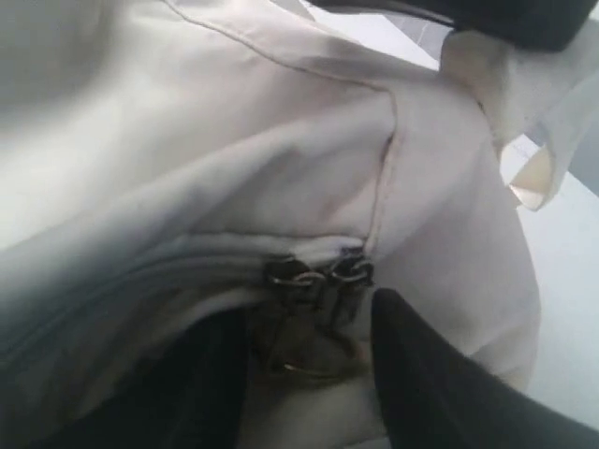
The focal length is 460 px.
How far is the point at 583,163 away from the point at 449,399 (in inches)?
22.35

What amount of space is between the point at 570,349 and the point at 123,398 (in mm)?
363

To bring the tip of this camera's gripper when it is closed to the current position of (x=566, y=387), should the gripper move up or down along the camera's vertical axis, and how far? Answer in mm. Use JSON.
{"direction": "down", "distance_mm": 94}

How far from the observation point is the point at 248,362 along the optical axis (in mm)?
123

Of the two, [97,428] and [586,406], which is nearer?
[97,428]

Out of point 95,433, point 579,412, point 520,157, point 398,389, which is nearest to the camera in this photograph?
point 95,433

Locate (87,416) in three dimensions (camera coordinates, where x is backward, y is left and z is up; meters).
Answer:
(-0.068, 0.031, -0.031)

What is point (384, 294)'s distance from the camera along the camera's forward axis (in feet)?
0.369

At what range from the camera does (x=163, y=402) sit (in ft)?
0.235

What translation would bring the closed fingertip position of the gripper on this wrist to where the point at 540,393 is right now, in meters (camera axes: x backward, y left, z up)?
(-0.199, -0.164, -0.095)

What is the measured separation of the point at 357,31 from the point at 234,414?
49.6 centimetres

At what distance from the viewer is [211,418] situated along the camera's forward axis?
0.085 metres

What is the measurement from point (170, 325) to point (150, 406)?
1.44 inches

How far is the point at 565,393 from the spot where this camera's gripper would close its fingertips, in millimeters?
291

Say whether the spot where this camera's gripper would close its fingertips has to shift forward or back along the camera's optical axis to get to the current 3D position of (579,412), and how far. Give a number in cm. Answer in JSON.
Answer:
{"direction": "forward", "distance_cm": 19.8}

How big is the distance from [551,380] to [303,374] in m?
0.279

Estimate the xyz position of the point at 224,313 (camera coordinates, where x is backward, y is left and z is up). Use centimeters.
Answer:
(-10.3, 1.7, -2.4)

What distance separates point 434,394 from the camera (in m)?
0.072

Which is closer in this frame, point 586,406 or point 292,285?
point 292,285

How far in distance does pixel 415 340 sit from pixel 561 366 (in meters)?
0.310

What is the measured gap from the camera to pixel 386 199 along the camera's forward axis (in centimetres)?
12.5

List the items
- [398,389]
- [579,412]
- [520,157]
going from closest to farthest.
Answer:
[398,389], [579,412], [520,157]

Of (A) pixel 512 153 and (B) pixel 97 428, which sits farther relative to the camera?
(A) pixel 512 153

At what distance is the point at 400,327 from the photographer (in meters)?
0.094

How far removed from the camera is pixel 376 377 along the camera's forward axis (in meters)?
0.111

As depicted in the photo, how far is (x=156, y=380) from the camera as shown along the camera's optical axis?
79 millimetres

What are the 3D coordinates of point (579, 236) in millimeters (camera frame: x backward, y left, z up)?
(-415, -250, -28)
